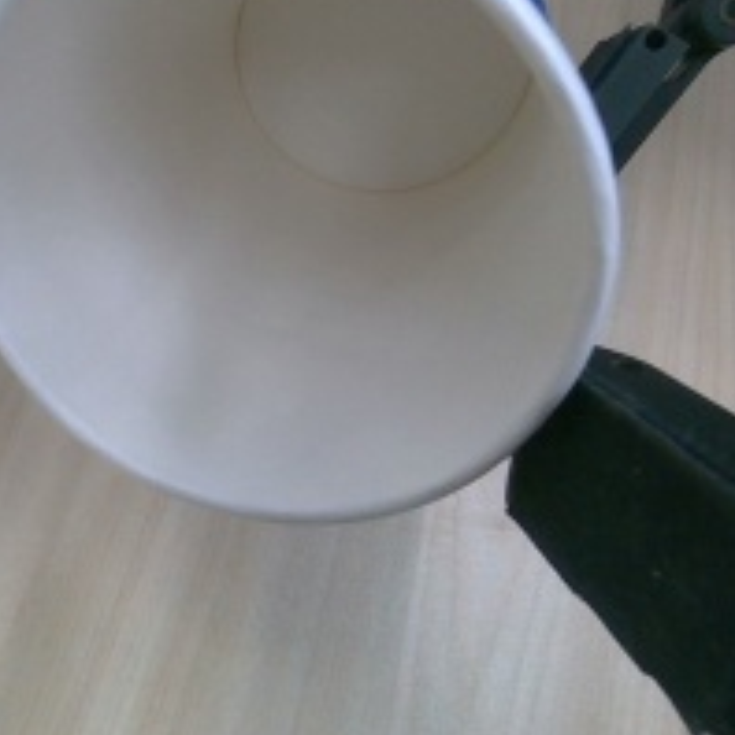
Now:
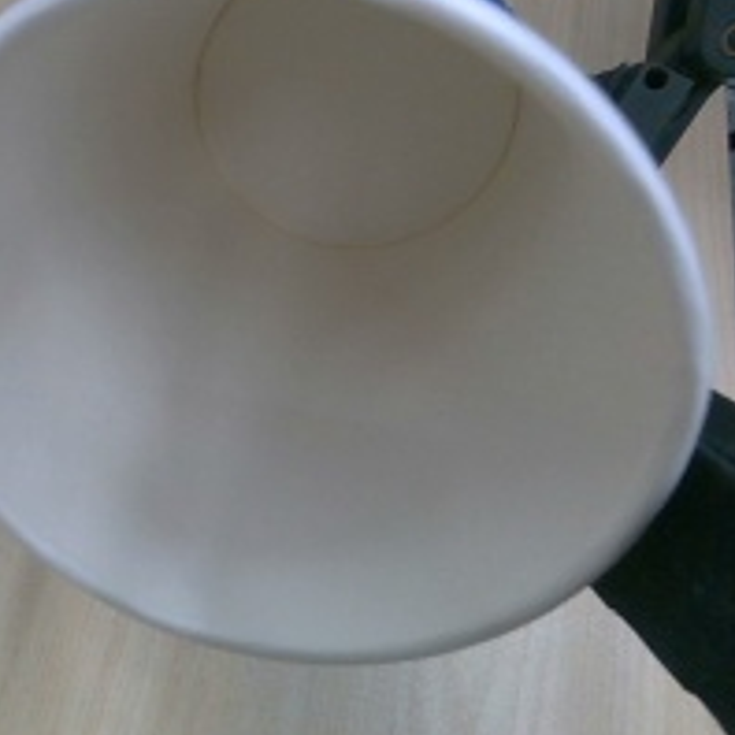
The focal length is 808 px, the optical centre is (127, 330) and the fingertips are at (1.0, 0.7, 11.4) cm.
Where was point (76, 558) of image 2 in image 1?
[119, 446]
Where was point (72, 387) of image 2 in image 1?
[113, 302]
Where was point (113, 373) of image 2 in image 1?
[152, 293]
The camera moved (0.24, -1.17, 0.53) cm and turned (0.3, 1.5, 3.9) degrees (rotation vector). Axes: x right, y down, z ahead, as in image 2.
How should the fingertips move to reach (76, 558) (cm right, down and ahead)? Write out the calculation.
In image 1: (119, 446)
Lens distortion: small
Without the rotation = (119, 446) rotated by (-0.3, -1.5, -3.9) degrees = (106, 451)
Shift in y = 451 - 558 = -107 px
Pixels from centre = 451 - 330 = 121 px
Depth = (focal length * move down - pixels from centre * move ahead) / shift = (808 * (-1.17) - 121 * 0.53) / (-107) = (-945.36 - 64.13) / (-107) = -1009.49 / (-107) = 9.4 cm
Right of the camera = (x - centre x) * depth / focal length = (76 - 127) * 9.4 / 808 = -0.6 cm
Down from the camera = (y - centre y) * depth / focal length = (558 - 330) * 9.4 / 808 = 2.7 cm
From the fingertips = (right, down, depth) - fingertips = (-0.6, 2.7, 9.4) - (1.0, 0.7, 11.4) = (-1.6, 2.0, -2.0) cm
Between the fingers? maybe
